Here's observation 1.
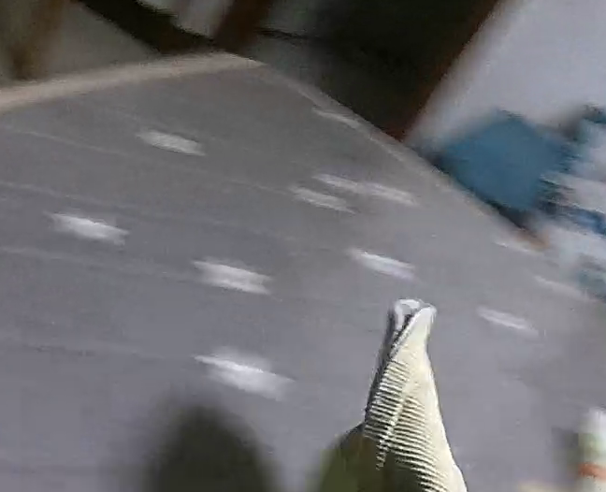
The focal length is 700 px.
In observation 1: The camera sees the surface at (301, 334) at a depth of 0.340 m.
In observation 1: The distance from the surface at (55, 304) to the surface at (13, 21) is 2.245 m.
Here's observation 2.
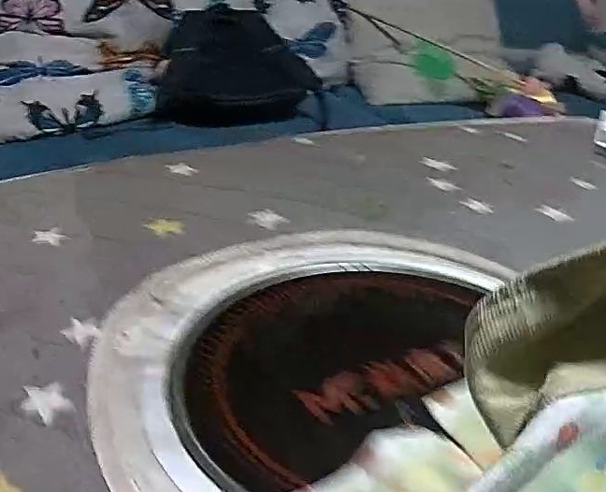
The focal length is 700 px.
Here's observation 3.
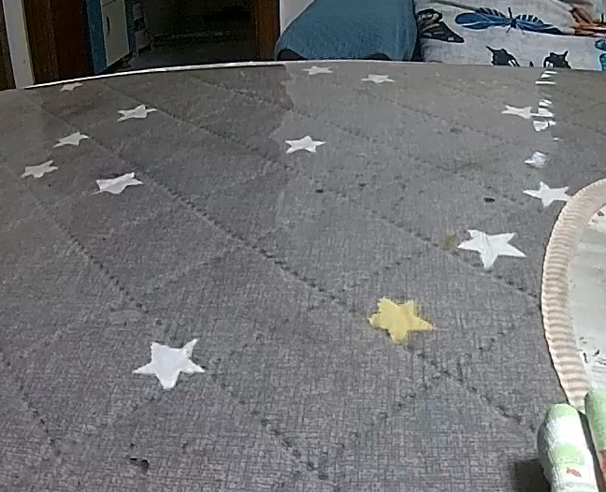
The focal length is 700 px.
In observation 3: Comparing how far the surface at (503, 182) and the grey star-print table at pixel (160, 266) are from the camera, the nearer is the grey star-print table at pixel (160, 266).
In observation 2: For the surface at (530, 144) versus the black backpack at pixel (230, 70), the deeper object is the black backpack at pixel (230, 70).
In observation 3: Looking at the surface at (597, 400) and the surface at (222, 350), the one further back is the surface at (222, 350).
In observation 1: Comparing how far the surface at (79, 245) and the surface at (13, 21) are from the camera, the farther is the surface at (13, 21).
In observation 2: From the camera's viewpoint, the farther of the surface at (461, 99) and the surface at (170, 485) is the surface at (461, 99).
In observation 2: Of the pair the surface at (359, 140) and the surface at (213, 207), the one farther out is the surface at (359, 140).
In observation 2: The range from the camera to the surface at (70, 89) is 1.617 m.
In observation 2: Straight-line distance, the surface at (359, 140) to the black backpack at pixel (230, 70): 1.060 m.
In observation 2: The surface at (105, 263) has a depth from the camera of 0.427 m.
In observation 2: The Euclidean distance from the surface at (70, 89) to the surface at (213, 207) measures 1.272 m.
